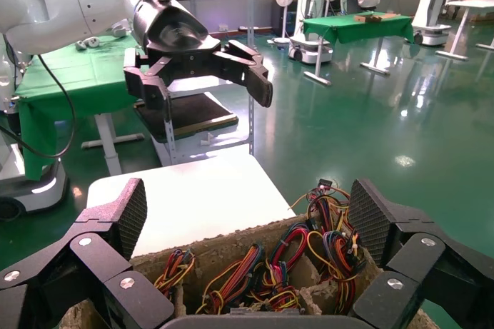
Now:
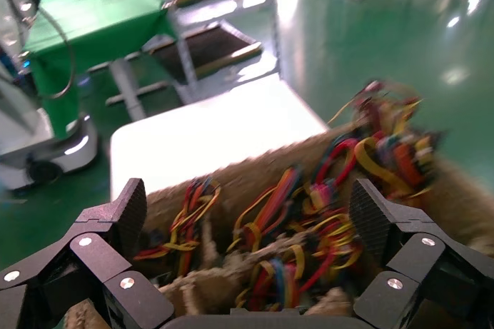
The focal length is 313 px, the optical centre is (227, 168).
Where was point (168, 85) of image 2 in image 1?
[145, 137]
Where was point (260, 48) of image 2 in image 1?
[237, 118]
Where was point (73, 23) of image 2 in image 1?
[69, 75]
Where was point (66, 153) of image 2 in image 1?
[32, 192]
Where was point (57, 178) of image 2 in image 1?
[16, 217]
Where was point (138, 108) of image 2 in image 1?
[116, 159]
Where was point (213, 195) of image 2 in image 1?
[189, 264]
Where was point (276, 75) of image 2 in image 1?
[248, 146]
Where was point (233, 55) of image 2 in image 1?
[211, 121]
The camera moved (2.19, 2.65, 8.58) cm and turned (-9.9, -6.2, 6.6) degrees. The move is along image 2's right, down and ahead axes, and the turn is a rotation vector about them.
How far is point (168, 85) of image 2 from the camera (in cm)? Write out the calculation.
Match in image 1: (145, 137)
Lens distortion: small
With the camera's turn undone = (145, 137) rotated by (9.9, 6.2, -6.6) degrees = (172, 90)
Shift in y = 90 - 85 = 5 px, too small to triangulate
Depth by eye ~ 253.8 cm
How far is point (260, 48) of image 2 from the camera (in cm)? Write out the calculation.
Match in image 1: (237, 118)
Lens distortion: small
With the camera's turn undone = (237, 118) rotated by (9.9, 6.2, -6.6) degrees = (263, 57)
Shift in y = 57 - 48 = 9 px, too small to triangulate
Depth by eye ~ 173.9 cm
